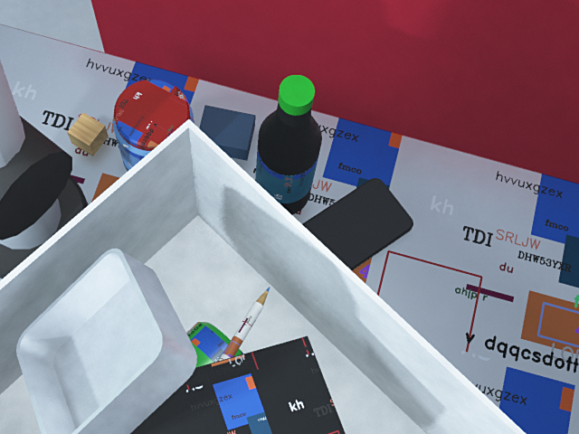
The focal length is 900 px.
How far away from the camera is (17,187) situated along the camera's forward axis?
73.6 centimetres

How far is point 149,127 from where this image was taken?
0.873 m

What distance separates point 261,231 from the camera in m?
0.812

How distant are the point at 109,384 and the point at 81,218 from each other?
0.133 m

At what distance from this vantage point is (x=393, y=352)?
2.529 feet

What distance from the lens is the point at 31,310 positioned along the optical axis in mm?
779

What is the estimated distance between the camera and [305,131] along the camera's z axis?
2.638 ft

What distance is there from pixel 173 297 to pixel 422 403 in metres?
0.277

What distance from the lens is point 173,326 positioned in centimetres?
66.1

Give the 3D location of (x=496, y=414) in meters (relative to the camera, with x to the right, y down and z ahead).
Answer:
(0.159, 0.152, 0.685)

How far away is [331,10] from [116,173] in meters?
0.429

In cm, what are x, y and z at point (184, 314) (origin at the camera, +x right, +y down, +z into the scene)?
(-10.7, 9.9, 91.8)

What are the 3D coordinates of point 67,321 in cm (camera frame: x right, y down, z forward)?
(-17.9, 8.4, 73.1)

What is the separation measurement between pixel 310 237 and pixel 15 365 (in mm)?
327

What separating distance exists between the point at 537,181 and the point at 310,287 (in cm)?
32.8

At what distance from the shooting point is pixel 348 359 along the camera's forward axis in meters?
0.911

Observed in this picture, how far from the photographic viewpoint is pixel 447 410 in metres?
0.775

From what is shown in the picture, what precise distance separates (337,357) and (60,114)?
0.400 metres
